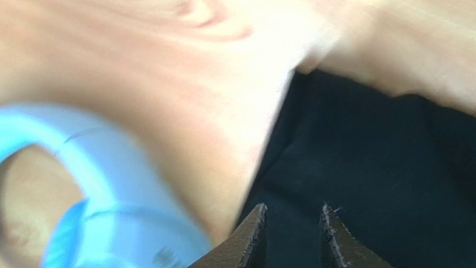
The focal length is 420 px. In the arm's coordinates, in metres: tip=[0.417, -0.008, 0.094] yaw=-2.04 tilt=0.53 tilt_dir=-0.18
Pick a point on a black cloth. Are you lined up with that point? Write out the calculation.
Black cloth: at (475, 196)
Where the gripper would land: (320, 142)
Gap right in the picture ≈ 0.084 m
Gap up in the picture ≈ -0.025 m
Picture right, in the arm's axes = (cos(yaw), sin(yaw)) = (cos(-2.04), sin(-2.04)) = (-0.452, -0.892)
Picture up, in the arm's axes = (-sin(yaw), cos(yaw)) = (0.892, -0.452)
Move = gap right * picture right + gap up * picture up = 0.084 * (-0.452, -0.892) + (-0.025) * (0.892, -0.452) = (-0.060, -0.064) m
Target = tip + move = (0.417, -0.008) + (-0.060, -0.064) = (0.357, -0.072) m
Distance to move = sqrt((-0.060)^2 + (-0.064)^2) = 0.088 m
Lined up (within 0.02 m)? 0.088 >= 0.02, so no
